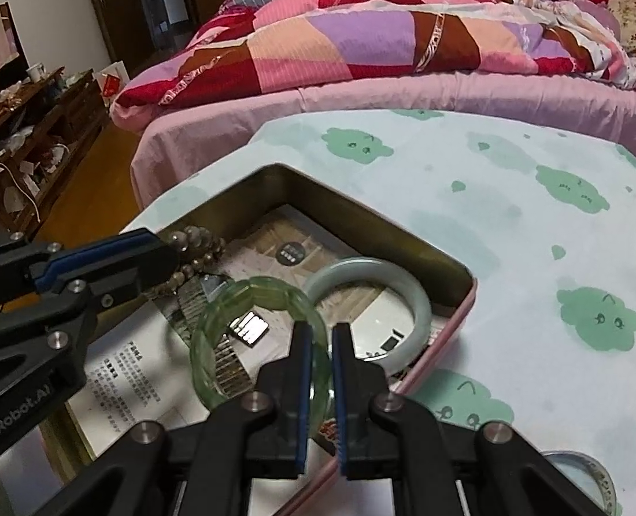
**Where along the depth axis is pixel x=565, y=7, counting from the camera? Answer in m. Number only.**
0.84

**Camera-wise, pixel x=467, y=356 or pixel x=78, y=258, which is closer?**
pixel x=78, y=258

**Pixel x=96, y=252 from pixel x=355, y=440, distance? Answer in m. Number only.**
0.12

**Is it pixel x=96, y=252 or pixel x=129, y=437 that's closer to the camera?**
pixel x=129, y=437

